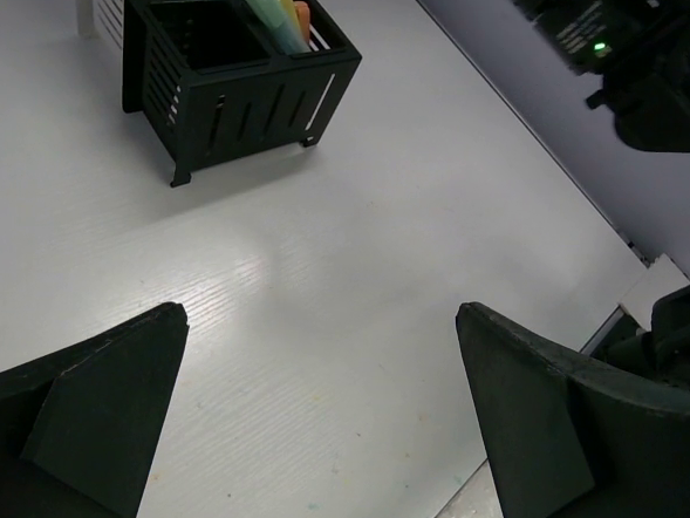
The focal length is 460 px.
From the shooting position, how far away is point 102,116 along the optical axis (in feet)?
1.469

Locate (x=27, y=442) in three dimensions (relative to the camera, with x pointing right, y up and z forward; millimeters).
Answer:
(-53, -31, 75)

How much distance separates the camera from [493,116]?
29.35 inches

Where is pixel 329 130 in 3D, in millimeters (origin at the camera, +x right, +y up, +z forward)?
(-19, 160, 571)

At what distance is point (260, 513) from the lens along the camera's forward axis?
34.2 cm

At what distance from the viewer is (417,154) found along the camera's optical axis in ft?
2.030

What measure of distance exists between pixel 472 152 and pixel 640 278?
12.62 inches

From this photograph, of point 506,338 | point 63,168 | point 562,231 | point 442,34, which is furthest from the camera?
point 442,34

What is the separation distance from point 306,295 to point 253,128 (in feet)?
0.556

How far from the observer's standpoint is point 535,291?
58.7cm

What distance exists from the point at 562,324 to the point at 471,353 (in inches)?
19.80

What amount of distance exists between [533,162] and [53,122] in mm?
649

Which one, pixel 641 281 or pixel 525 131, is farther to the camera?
pixel 525 131

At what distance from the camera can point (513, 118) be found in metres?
0.768

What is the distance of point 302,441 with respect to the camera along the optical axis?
38.0 cm

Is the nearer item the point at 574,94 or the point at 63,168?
the point at 63,168

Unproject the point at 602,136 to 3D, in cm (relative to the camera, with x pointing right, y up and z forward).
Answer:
(42.1, 20.0, 74.8)

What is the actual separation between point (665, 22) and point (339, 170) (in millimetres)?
339

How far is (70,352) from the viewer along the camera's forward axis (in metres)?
0.099

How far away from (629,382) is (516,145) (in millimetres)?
713

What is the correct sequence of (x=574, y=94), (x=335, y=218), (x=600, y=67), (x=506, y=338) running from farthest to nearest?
1. (x=574, y=94)
2. (x=335, y=218)
3. (x=600, y=67)
4. (x=506, y=338)

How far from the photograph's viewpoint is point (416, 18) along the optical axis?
2.613 feet

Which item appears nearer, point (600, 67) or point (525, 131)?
point (600, 67)
